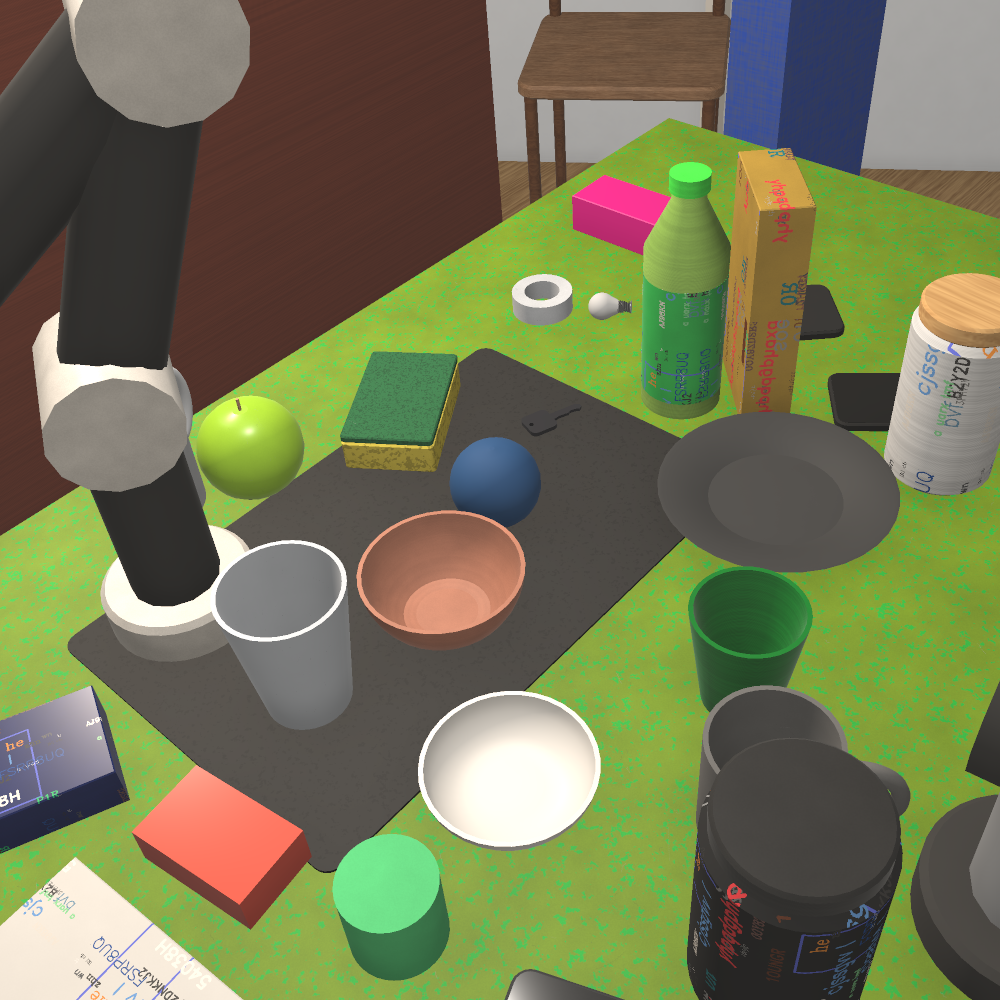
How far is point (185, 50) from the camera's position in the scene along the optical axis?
54.5 centimetres

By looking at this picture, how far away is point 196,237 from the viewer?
50.07 inches

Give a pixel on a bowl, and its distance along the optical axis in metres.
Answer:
(442,579), 0.821 metres

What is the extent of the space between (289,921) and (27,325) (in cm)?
74.8

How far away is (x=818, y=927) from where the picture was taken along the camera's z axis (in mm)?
489

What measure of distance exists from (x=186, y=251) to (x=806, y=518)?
0.763 m

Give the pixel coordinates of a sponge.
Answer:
[401, 411]

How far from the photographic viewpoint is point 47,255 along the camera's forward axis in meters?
1.147

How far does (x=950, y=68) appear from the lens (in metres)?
2.831

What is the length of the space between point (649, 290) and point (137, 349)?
0.397 metres

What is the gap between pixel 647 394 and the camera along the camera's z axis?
946 millimetres

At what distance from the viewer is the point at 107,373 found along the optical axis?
2.111ft

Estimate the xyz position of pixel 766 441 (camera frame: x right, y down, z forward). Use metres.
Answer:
(0.206, -0.045, 0.899)

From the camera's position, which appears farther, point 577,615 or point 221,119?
point 221,119

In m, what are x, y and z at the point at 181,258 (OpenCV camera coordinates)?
(-0.177, -0.134, 0.647)

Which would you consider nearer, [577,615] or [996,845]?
[996,845]

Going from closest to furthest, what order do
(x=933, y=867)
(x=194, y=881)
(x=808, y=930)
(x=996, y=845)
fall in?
(x=808, y=930), (x=996, y=845), (x=933, y=867), (x=194, y=881)

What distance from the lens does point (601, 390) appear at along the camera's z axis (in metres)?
0.977

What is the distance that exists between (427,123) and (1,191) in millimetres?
950
